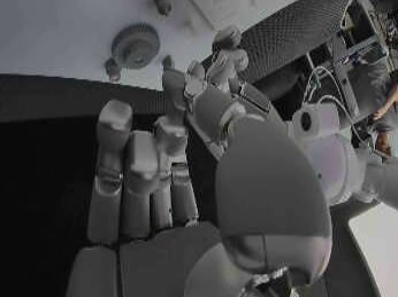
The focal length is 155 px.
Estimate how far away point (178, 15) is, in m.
0.17
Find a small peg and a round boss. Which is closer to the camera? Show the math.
Small peg: at (162, 3), depth ≈ 12.6 cm
Round boss: at (137, 45), depth ≈ 15.8 cm
Compare the depths: 12.6 < 15.8
Answer: small peg
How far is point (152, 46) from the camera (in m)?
0.17
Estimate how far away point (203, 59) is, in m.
0.29
